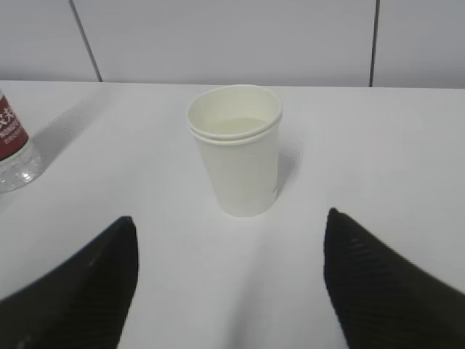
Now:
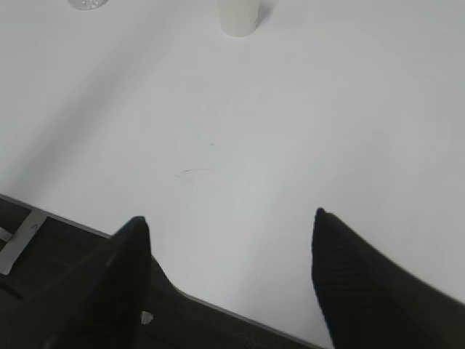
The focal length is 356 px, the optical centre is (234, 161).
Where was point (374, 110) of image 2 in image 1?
out of view
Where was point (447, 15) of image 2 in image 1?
out of view
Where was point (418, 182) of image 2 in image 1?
out of view
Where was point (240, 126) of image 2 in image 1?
out of view
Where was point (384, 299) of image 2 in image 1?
on the gripper
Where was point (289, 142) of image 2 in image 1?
out of view
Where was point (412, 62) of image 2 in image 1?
out of view
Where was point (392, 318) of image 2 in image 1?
on the gripper
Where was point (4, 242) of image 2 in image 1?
out of view
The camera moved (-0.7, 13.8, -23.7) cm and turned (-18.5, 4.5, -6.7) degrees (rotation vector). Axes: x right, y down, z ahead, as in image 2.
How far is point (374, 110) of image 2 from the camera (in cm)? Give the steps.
In image 1: out of view, so can't triangulate
Depth ≈ 43.8 cm
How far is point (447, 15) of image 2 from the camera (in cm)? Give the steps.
In image 1: out of view, so can't triangulate
Depth ≈ 54.3 cm
